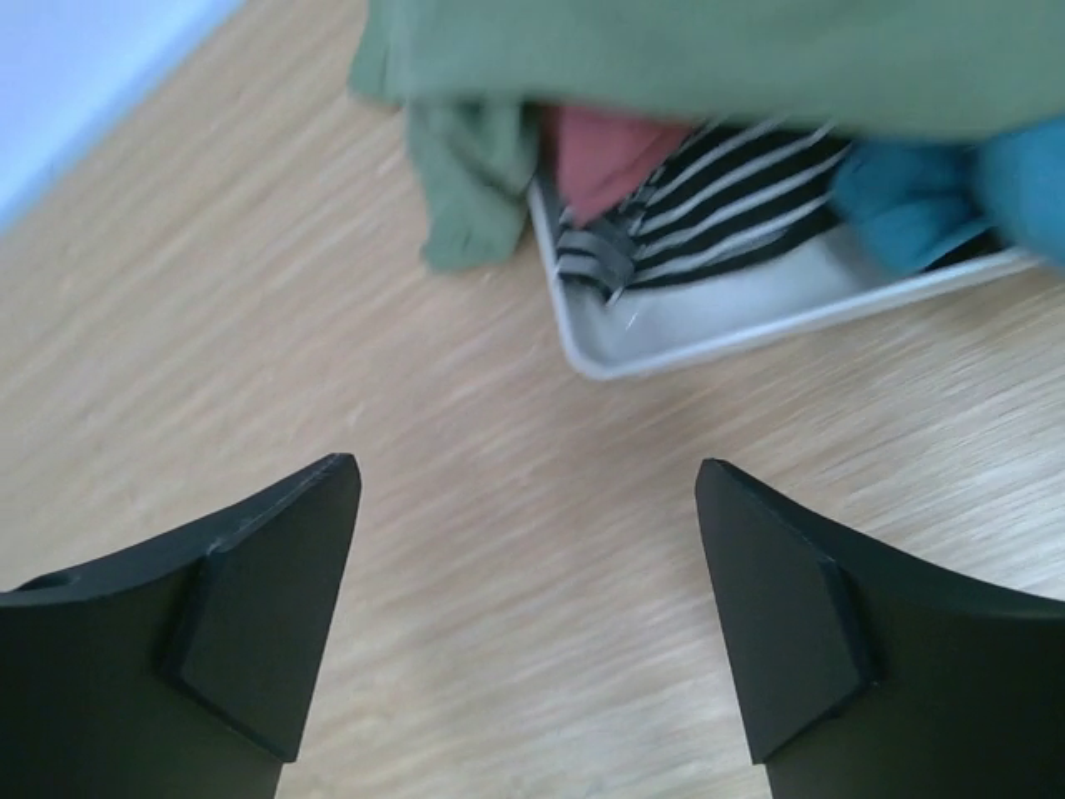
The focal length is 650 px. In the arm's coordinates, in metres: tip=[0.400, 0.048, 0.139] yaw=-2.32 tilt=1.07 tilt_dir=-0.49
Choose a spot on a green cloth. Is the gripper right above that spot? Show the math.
Green cloth: pixel (962, 70)
Going straight down, the gripper lands at: (658, 482)
Gap right in the image ~ 0.096 m
Gap up in the image ~ 0.092 m
Image right, in the arm's axes = (cos(yaw), sin(yaw)) = (cos(-2.32), sin(-2.32)) = (-0.681, -0.732)
Image up, in the arm's axes = (-sin(yaw), cos(yaw)) = (0.732, -0.681)
Move = gap right * image right + gap up * image up = 0.096 * (-0.681, -0.732) + 0.092 * (0.732, -0.681) = (0.002, -0.133) m
Target = tip + move = (0.400, 0.048) + (0.002, -0.133) = (0.402, -0.085) m
Distance to move = sqrt(0.002**2 + (-0.133)**2) = 0.133 m
Lined up (within 0.02 m)? 0.133 >= 0.02, so no
